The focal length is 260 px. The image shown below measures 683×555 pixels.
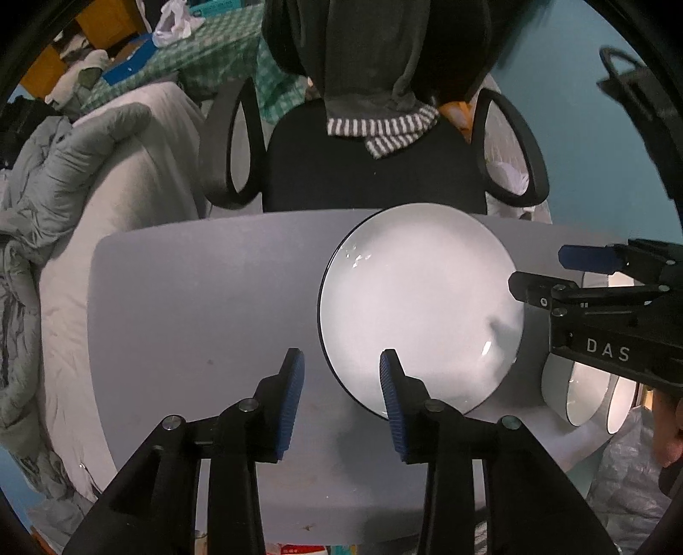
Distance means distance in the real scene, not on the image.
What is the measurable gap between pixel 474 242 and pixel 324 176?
1.164 feet

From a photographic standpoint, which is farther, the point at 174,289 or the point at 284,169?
the point at 284,169

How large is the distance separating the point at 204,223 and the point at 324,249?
12.3cm

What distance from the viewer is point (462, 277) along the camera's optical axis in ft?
0.71

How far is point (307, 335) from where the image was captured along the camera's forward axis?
22.4 centimetres

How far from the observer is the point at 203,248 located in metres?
0.23

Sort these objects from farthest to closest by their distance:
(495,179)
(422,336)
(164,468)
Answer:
1. (495,179)
2. (422,336)
3. (164,468)

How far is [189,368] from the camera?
21.7 centimetres

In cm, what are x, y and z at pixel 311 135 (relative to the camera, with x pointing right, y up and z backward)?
(-6.0, 31.8, -48.0)

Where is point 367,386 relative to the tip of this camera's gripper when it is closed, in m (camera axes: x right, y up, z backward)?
(0.021, -0.040, -0.062)

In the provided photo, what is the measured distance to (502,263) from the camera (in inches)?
7.61

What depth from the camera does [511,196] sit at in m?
0.40

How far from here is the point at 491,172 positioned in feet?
2.03

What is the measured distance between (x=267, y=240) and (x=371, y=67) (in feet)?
1.51

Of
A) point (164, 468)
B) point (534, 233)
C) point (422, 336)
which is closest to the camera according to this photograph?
point (164, 468)

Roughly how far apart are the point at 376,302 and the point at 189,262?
0.18m

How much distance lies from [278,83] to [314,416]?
1292 millimetres

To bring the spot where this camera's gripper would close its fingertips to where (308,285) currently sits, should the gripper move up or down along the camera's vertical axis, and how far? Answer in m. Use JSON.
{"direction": "up", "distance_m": 0.037}

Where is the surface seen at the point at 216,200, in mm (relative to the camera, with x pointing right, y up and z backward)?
(-173, 122, -323)

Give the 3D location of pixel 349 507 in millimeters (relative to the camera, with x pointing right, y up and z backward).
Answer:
(10, -234, -208)

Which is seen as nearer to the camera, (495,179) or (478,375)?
(478,375)

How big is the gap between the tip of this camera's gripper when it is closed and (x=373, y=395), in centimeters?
7.8

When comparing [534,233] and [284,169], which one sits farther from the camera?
[284,169]

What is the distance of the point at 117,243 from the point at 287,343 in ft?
0.78

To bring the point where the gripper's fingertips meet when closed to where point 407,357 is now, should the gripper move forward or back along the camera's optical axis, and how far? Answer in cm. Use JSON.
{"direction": "forward", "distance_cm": 8.5}

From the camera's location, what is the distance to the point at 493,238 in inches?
7.47

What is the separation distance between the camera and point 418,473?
21.6 centimetres
